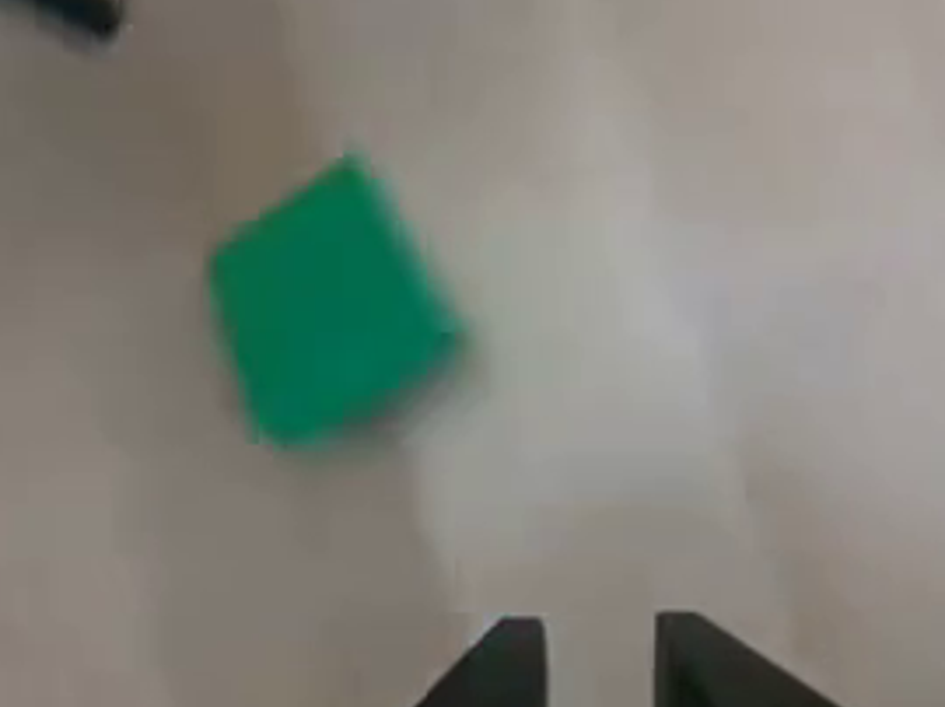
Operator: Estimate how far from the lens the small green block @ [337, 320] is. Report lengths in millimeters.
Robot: 159 millimeters
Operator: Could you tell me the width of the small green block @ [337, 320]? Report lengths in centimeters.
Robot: 3.1 centimeters
